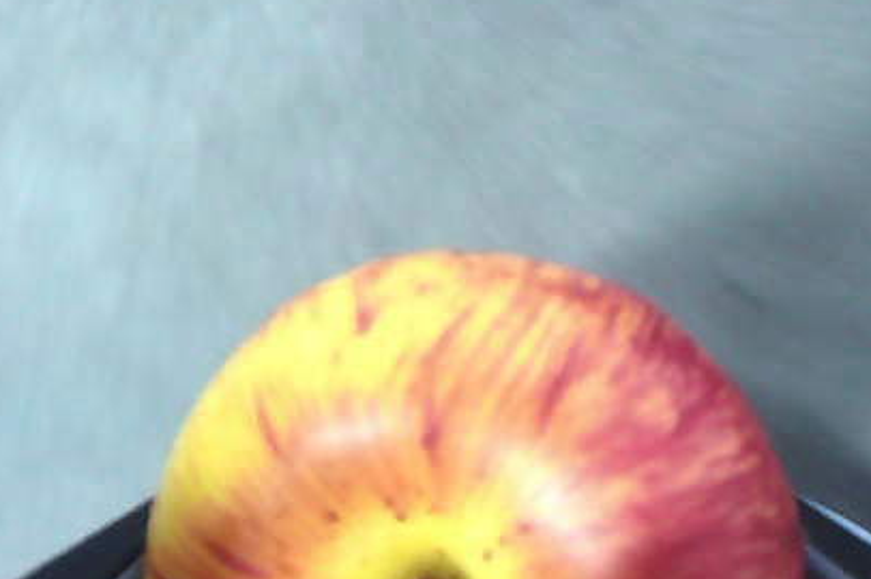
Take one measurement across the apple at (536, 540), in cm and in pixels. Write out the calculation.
Real span: about 6.2 cm
Opposite edges: (149, 540), (799, 540)
Span in pixels = 799 - 149 = 650 px
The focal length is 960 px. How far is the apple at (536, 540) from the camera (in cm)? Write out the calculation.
Depth = focal length * real span / span in pixels = 960 * 6.2 / 650 = 9.2 cm
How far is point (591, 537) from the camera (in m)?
0.083
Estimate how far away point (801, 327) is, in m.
0.240
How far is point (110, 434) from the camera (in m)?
0.244
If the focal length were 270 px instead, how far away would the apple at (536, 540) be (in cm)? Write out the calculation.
Depth = focal length * real span / span in pixels = 270 * 6.2 / 650 = 2.6 cm
